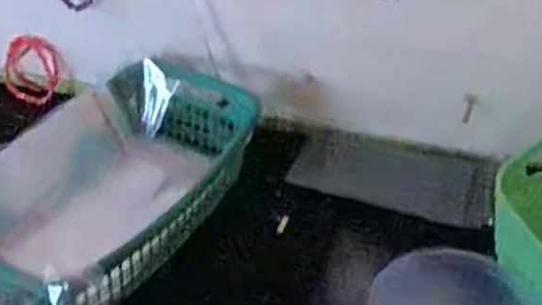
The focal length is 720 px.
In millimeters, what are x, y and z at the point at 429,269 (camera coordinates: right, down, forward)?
(99, 73, 464)

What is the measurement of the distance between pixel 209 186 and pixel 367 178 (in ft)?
0.526

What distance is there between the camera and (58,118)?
1.834 ft

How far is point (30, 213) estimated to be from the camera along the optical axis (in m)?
0.529

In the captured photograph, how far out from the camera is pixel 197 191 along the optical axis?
20.26 inches

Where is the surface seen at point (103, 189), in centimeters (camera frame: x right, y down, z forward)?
(-13.3, 2.9, 56.5)

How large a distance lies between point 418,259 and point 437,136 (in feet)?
0.552

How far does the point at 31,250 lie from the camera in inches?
20.49

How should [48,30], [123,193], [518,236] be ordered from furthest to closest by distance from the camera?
[48,30] → [123,193] → [518,236]

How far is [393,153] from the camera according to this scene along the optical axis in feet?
2.041

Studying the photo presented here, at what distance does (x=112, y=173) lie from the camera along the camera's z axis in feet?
1.879

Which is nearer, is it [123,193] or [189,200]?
[189,200]

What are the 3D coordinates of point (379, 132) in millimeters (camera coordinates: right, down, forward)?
(92, -17, 622)

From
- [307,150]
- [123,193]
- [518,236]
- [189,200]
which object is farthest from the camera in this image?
[307,150]

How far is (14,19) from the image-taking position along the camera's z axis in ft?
2.366

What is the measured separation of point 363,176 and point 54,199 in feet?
0.842

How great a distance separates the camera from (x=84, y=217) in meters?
0.550

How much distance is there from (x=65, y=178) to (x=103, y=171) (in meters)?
0.032

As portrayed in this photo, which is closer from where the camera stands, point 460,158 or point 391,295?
point 391,295

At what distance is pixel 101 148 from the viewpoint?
57.4 cm

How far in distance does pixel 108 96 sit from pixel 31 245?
0.138m

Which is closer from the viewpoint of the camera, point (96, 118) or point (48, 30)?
point (96, 118)

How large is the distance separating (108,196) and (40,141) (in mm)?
68
